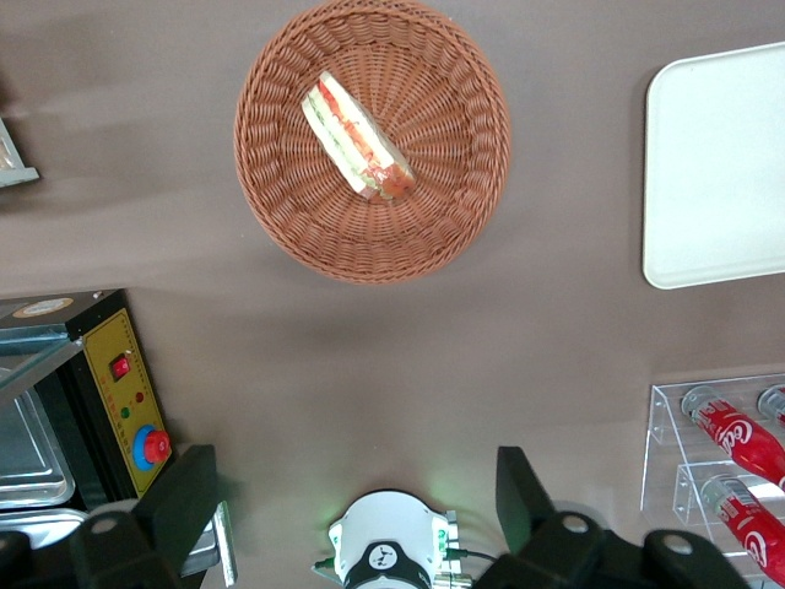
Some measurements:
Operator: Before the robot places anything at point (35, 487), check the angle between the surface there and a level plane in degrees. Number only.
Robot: 8
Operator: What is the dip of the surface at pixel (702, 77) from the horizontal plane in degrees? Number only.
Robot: 1
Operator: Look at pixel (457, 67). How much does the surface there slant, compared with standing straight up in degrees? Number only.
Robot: 25
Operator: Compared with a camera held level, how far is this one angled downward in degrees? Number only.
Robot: 70
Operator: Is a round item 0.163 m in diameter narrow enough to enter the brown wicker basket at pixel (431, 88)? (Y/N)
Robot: Y
